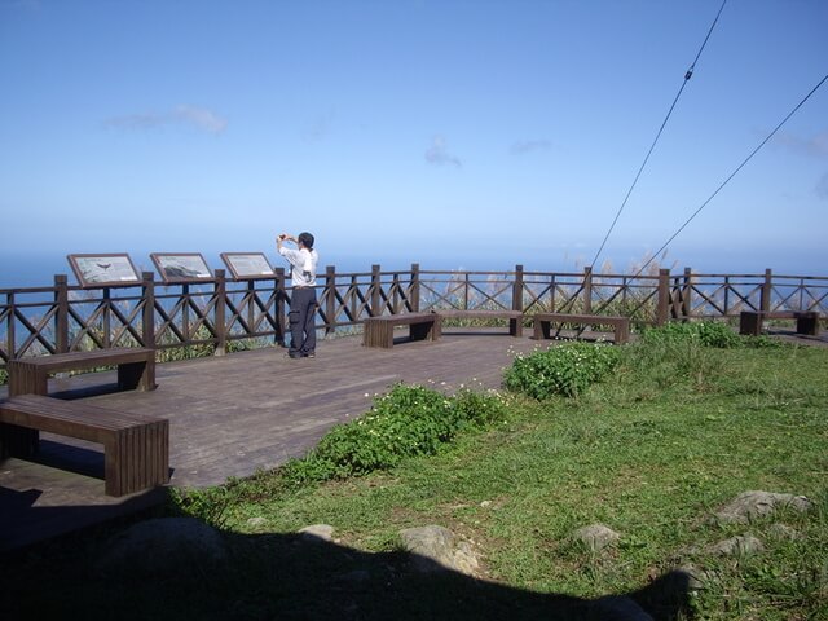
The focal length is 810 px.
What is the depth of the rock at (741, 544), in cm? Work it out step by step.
Edges: (711, 549), (763, 544)
Physical span ≈ 26.5 cm
Span in pixels = √((763 − 711)² + (549 − 544)²) = 52 px
Distance from the camera = focal length × physical span / span in pixels = 810 × 26.5 / 52 = 412.8 cm
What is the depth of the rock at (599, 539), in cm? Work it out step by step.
Edges: (572, 537), (619, 536)
Physical span ≈ 26.5 cm
Span in pixels = √((619 − 572)² + (537 − 536)²) = 47 px
Distance from the camera = focal length × physical span / span in pixels = 810 × 26.5 / 47 = 456.7 cm
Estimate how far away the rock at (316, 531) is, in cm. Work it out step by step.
Edges: (298, 530), (333, 537)
Physical span ≈ 20.8 cm
Span in pixels = √((333 − 298)² + (537 − 530)²) = 36 px
Distance from the camera = focal length × physical span / span in pixels = 810 × 20.8 / 36 = 468.0 cm
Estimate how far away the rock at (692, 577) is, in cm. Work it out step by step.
Edges: (685, 565), (701, 589)
Physical span ≈ 14.2 cm
Span in pixels = √((701 − 685)² + (589 − 565)²) = 29 px
Distance from the camera = focal length × physical span / span in pixels = 810 × 14.2 / 29 = 396.6 cm
